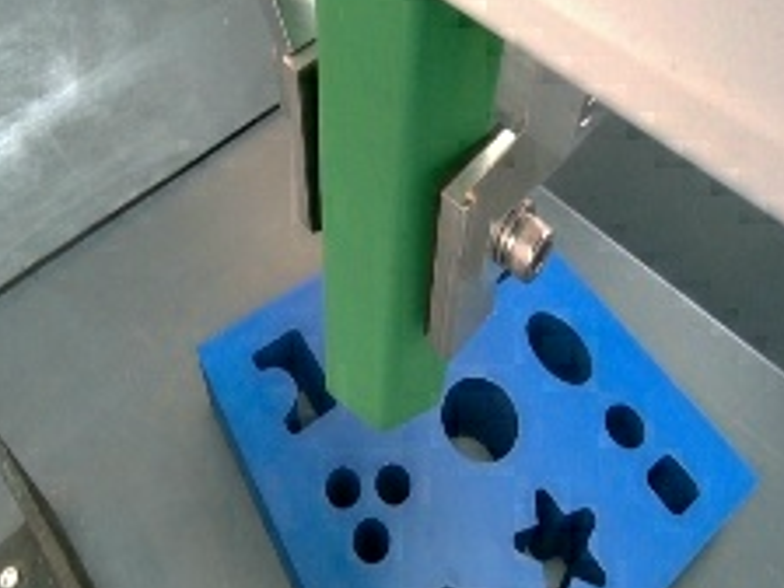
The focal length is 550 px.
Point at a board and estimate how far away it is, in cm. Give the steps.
Position in the image: (645, 530)
Endpoints: (298, 586), (692, 406)
Size in pixels = sqrt((692 - 298)**2 + (586 - 406)**2) = 433 px
True size ~ 23.5 cm
Depth = focal length * true size / size in pixels = 550 * 23.5 / 433 = 29.8 cm
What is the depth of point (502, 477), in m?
0.29
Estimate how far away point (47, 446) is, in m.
0.35
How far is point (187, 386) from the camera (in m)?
0.37
